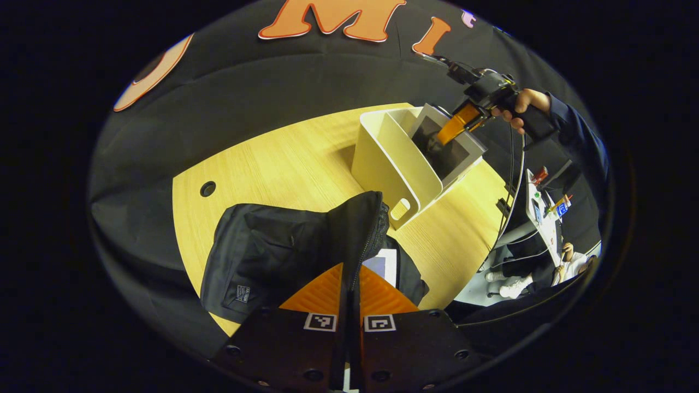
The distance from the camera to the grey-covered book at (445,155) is 0.306 metres.
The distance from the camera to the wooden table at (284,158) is 0.486 metres.
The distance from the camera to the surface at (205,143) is 0.387 metres.
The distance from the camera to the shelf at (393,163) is 0.306 metres.
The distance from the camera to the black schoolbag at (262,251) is 0.285 metres.
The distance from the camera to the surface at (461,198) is 0.492 metres.
